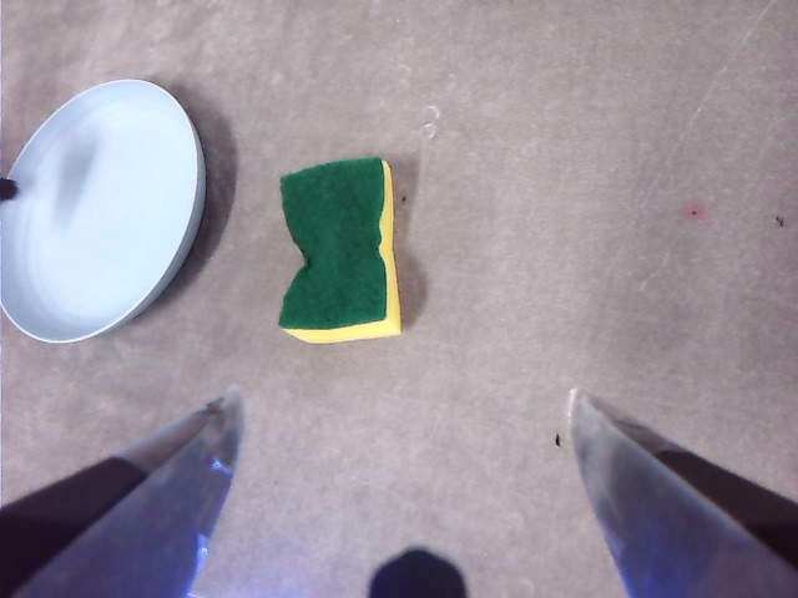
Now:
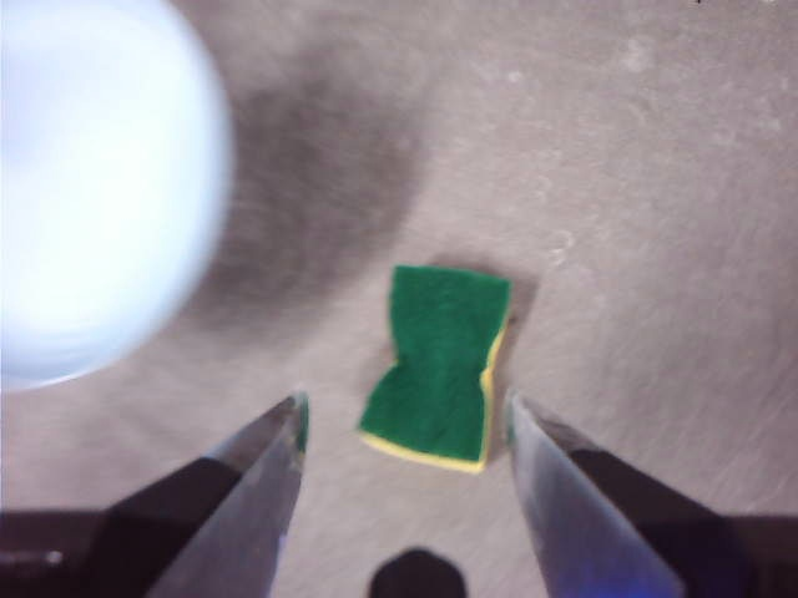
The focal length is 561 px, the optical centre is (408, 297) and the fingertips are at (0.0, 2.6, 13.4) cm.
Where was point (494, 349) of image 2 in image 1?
[384, 222]
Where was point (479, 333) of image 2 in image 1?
[365, 211]
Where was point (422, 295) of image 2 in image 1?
[307, 194]
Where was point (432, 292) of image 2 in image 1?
[314, 188]
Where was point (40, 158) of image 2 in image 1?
out of view
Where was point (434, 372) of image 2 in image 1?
[334, 256]
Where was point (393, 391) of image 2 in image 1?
[303, 284]
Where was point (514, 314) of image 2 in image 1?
[404, 193]
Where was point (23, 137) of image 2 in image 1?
out of view
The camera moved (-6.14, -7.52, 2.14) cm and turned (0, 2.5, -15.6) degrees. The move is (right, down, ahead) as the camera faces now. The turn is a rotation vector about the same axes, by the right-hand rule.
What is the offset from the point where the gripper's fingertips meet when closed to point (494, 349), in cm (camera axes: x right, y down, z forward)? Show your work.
Match in image 1: (384, 222)
Lens distortion: small
With the camera's turn undone = (384, 222) rotated by (0, -2.5, 15.6) degrees = (381, 215)
Parallax in y = 215 - 349 = -134 px
Pixels from centre = 215 - 297 = -82 px
Depth = (focal length * move down - pixels from centre * move ahead) / parallax = (561 * (-7.52) - (-82) * 2.14) / (-134) = (-4218.72 - (-175.48)) / (-134) = -4043.24 / (-134) = 30.2 cm
Right of the camera = (x - centre x) * depth / focal length = (494 - 408) * 30.2 / 561 = 4.6 cm
Down from the camera = (y - centre y) * depth / focal length = (349 - 297) * 30.2 / 561 = 2.8 cm
Offset = (right, down, depth) - fingertips = (4.6, 2.8, 30.2) - (0.0, 2.6, 13.4) = (4.6, 0.2, 16.8) cm
Would closing now pinch that exact spot? no
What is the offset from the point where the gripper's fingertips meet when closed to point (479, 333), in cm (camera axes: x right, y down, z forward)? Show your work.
Match in image 1: (365, 211)
Lens distortion: small
With the camera's turn undone = (365, 211) rotated by (0, -2.5, 15.6) degrees = (365, 199)
Parallax in y = 199 - 333 = -134 px
Pixels from centre = 199 - 297 = -98 px
Depth = (focal length * move down - pixels from centre * move ahead) / parallax = (561 * (-7.52) - (-98) * 2.14) / (-134) = (-4218.72 - (-209.72)) / (-134) = -4009 / (-134) = 29.9 cm
Right of the camera = (x - centre x) * depth / focal length = (479 - 408) * 29.9 / 561 = 3.8 cm
Down from the camera = (y - centre y) * depth / focal length = (333 - 297) * 29.9 / 561 = 1.9 cm
Offset = (right, down, depth) - fingertips = (3.8, 1.9, 29.9) - (0.0, 2.6, 13.4) = (3.8, -0.7, 16.5) cm
Would closing now pinch that exact spot? no
